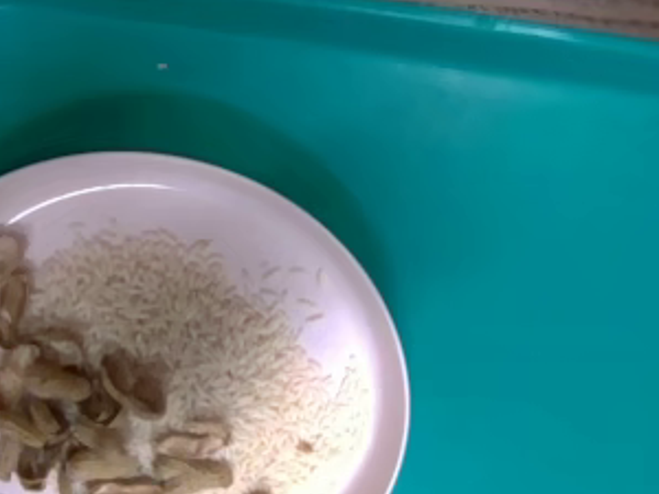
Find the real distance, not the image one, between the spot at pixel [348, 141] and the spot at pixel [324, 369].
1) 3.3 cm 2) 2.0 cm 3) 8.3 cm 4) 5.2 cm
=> 3)
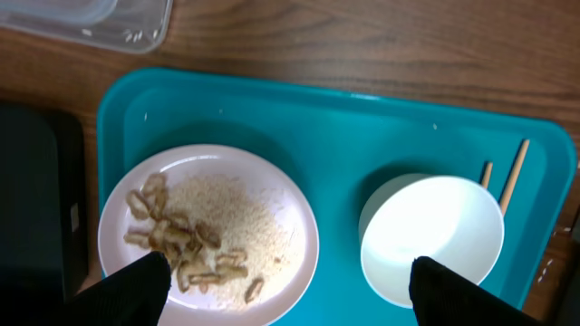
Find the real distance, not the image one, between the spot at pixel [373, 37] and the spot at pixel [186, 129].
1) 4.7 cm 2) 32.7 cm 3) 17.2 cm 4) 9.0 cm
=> 3)
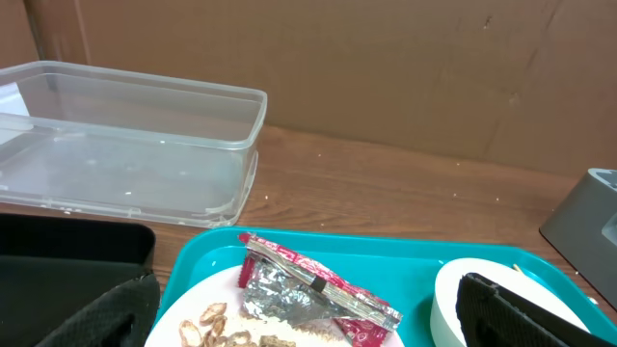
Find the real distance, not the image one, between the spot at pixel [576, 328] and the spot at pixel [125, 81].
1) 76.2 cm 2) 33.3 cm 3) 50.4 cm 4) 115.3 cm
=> 3)
